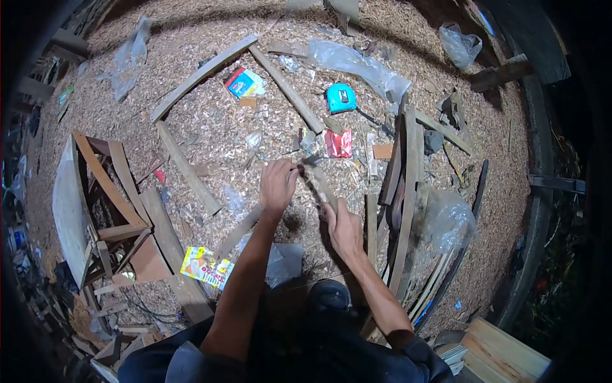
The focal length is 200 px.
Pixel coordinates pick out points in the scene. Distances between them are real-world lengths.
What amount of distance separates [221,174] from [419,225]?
517 mm

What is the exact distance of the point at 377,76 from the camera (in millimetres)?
473

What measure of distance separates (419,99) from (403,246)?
451mm

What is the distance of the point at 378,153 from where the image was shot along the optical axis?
0.491m

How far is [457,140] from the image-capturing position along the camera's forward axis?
1.654ft

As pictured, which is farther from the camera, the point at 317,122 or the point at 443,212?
the point at 317,122

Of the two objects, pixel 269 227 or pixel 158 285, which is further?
pixel 158 285

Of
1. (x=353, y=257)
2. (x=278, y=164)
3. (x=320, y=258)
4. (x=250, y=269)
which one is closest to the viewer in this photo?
(x=250, y=269)

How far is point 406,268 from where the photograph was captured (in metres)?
0.456

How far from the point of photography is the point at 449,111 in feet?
1.547

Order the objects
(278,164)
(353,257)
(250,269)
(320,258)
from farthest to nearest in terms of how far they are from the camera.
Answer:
(320,258) > (278,164) > (353,257) > (250,269)

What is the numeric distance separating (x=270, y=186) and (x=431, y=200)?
0.461 m

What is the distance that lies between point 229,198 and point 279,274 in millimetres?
237

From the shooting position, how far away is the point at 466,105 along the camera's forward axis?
1.643 feet

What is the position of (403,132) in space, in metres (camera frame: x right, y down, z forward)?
(0.276, -0.159, 0.463)

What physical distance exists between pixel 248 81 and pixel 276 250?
44.3cm

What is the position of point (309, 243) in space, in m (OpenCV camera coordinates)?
(0.022, 0.134, 0.503)

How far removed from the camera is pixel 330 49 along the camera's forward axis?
0.449 meters

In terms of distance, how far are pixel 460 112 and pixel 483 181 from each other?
0.960 feet

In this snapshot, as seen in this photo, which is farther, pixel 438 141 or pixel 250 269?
pixel 438 141

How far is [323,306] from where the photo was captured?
0.457 m

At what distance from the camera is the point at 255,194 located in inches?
18.85

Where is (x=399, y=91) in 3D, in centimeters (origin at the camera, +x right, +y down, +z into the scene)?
(29.9, -30.6, 48.8)
